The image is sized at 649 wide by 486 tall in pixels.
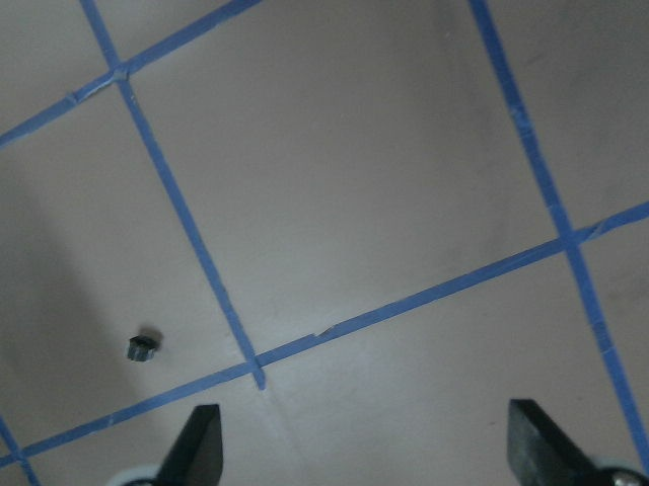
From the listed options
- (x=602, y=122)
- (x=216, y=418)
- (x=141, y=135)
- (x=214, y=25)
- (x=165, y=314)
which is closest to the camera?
(x=216, y=418)

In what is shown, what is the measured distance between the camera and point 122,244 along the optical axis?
0.369 m

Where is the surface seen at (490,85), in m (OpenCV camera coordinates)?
(0.108, -0.105, 0.312)

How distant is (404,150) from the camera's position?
0.327m

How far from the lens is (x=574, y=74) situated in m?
0.304

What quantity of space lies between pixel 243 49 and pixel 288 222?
125mm

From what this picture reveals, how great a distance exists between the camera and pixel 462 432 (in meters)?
0.358

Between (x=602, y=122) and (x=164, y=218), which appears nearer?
(x=602, y=122)

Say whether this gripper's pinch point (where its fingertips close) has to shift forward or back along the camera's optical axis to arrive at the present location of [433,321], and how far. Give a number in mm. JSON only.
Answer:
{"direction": "forward", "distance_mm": 186}

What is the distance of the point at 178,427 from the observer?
391mm

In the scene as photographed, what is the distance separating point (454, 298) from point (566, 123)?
0.139 metres

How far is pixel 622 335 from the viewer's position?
0.329 m

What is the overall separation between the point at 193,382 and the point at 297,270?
0.129 meters

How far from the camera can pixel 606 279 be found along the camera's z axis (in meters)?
0.324

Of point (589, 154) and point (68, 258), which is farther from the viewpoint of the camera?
point (68, 258)

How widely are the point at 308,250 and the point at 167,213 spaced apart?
0.112 meters

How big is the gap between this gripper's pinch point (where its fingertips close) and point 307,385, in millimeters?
217

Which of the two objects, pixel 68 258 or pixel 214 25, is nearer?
pixel 214 25

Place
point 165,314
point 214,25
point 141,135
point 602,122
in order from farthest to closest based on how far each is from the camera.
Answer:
1. point 165,314
2. point 141,135
3. point 214,25
4. point 602,122

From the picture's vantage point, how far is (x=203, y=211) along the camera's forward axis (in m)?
0.355

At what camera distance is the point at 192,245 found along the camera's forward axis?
36.1 centimetres

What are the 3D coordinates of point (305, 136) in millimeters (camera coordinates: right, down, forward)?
(-15, -76, 335)

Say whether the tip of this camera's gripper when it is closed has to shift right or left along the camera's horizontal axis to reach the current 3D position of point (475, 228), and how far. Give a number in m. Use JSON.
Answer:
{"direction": "right", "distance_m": 0.092}

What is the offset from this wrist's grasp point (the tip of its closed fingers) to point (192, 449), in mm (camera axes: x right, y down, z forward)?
(-45, -6, -42)

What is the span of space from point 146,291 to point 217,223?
8.2cm

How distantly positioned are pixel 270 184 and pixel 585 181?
21.6 cm

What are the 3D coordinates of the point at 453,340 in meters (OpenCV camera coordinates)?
(0.093, 0.072, 0.346)
